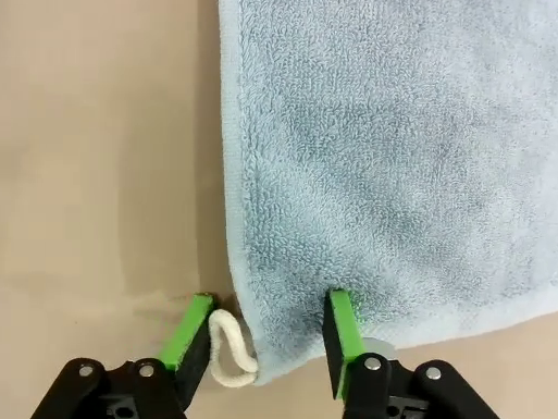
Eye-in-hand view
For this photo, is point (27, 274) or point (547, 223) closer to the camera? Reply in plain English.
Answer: Between point (547, 223) and point (27, 274), the nearer to the camera turns out to be point (27, 274).
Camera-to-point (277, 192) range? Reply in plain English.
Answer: Point (277, 192) lies at roughly 5.2 in from the camera.
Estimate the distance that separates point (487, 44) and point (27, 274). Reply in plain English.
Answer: The estimated distance from point (27, 274) to point (487, 44) is 7.8 in.
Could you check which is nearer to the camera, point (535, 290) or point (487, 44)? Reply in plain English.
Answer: Between point (535, 290) and point (487, 44), the one closer to the camera is point (487, 44).
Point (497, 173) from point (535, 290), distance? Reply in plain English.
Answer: Point (497, 173) and point (535, 290) sit about 3.0 in from each other.
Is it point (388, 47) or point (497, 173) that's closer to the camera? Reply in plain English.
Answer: Looking at point (388, 47) and point (497, 173), the camera sits closer to point (388, 47).
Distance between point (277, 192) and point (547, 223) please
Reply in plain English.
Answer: Point (277, 192) and point (547, 223) are 5.3 in apart.
